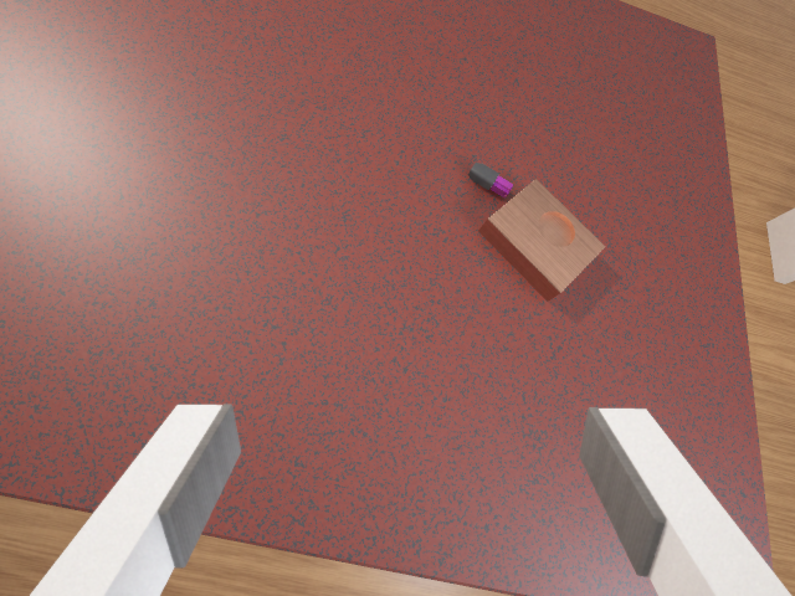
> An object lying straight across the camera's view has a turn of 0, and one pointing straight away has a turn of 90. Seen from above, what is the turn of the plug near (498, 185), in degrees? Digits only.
29
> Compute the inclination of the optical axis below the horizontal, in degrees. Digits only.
66
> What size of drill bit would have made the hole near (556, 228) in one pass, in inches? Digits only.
1.3
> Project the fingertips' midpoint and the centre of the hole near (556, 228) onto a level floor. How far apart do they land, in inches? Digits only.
9.3
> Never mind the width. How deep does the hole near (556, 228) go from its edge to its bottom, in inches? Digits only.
0.2
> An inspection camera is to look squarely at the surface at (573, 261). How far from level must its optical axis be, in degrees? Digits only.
90
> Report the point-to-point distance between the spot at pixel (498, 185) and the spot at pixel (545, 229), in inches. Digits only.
2.1
